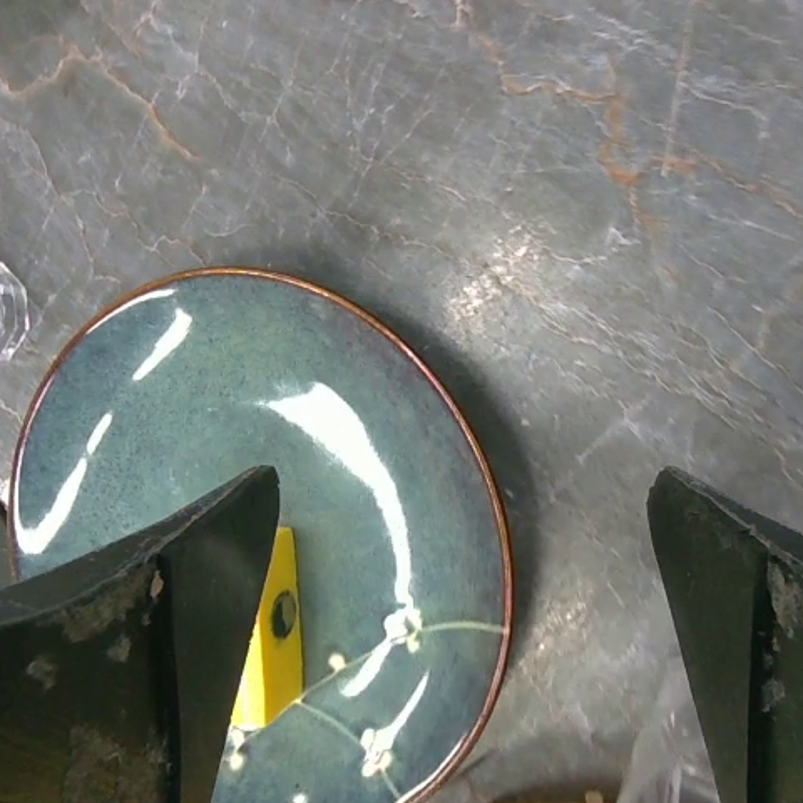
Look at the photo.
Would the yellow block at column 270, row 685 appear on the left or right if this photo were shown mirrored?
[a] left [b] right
[b]
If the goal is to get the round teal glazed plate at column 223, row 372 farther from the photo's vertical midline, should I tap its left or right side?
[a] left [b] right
[b]
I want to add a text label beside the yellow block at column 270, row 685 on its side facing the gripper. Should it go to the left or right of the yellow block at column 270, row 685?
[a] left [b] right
[b]
